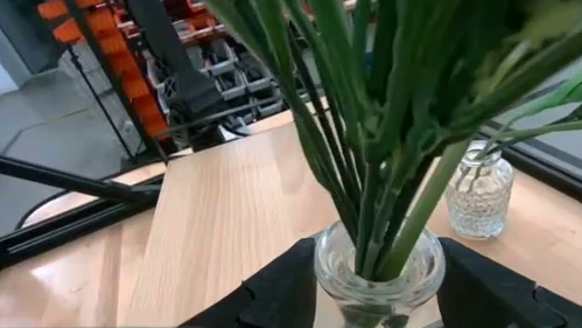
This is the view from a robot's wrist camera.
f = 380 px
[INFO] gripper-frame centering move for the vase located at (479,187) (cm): right: 13, down: 7
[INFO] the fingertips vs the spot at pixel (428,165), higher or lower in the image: lower
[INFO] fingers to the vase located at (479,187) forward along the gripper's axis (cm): 25
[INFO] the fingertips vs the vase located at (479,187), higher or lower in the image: lower
